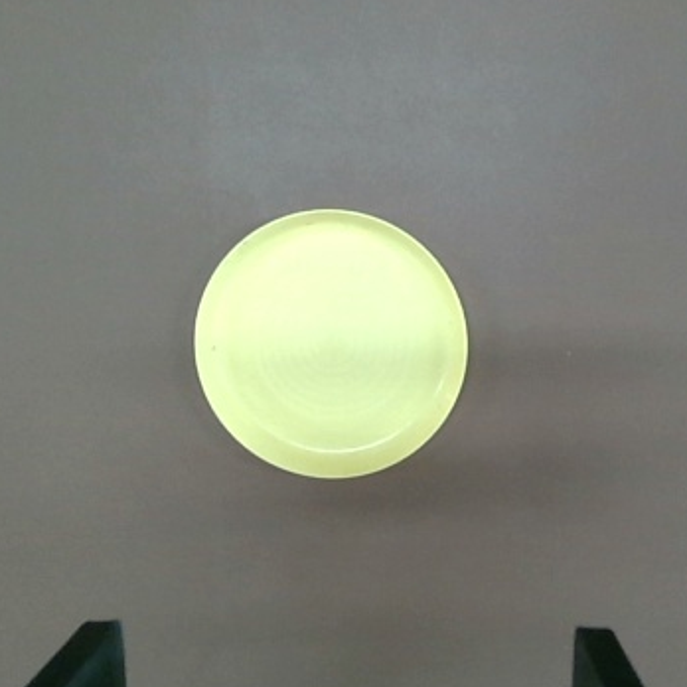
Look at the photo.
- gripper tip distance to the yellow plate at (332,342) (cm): 38
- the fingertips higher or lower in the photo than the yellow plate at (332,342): lower
